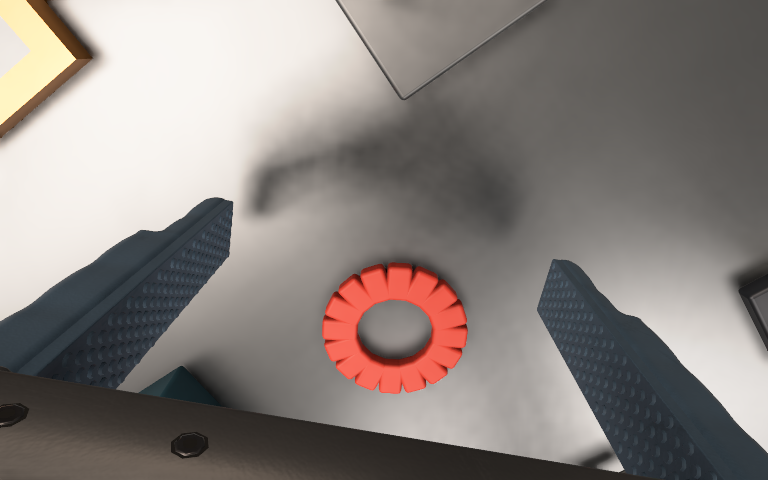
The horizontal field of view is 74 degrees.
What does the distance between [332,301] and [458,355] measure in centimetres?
6.7

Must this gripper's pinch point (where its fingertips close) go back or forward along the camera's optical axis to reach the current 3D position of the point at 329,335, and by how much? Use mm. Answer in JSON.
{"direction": "forward", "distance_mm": 38}

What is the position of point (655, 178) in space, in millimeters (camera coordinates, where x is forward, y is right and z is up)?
(225, 119, 27)

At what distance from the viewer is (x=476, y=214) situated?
23.1 cm

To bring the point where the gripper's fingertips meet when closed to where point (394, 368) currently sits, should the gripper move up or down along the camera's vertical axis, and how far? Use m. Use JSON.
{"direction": "down", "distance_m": 0.056}

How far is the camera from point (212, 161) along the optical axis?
224mm

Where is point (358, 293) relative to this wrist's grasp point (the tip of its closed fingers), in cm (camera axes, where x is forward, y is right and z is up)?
(2.9, -1.4, -1.8)

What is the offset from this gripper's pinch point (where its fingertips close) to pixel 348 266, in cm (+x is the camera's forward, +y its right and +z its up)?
(3.3, -1.9, -0.6)

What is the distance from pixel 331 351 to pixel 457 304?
65 mm

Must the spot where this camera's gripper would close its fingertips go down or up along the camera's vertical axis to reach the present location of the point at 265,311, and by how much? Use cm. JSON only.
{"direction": "down", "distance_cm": 2.8}

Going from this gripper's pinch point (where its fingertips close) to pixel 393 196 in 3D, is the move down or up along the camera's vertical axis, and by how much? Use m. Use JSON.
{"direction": "up", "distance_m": 0.026}

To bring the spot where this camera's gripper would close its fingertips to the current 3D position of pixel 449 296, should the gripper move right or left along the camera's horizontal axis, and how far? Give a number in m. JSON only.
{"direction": "right", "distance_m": 0.028}

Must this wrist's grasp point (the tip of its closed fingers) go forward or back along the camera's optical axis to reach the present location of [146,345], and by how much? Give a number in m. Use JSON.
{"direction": "back", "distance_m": 0.071}

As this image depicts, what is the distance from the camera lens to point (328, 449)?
0.235ft

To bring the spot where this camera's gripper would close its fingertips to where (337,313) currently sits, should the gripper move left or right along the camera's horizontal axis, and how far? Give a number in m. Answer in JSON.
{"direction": "left", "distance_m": 0.024}

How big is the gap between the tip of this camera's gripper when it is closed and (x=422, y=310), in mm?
52

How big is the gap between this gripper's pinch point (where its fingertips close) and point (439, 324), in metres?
0.054

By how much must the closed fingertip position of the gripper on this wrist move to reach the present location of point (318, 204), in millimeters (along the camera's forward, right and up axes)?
(22, -32, 23)

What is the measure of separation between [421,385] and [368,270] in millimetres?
67

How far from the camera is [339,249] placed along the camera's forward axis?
0.782 feet
